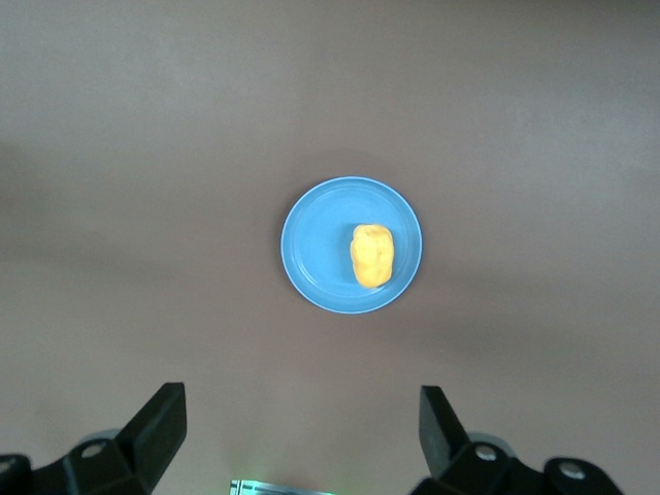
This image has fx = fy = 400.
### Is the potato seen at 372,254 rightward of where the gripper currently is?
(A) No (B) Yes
B

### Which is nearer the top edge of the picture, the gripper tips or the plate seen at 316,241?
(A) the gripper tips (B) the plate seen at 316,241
B

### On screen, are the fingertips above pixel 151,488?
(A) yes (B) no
A

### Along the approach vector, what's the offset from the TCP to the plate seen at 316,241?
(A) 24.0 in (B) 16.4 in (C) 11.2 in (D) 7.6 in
B

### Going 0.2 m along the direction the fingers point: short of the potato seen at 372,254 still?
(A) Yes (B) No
A

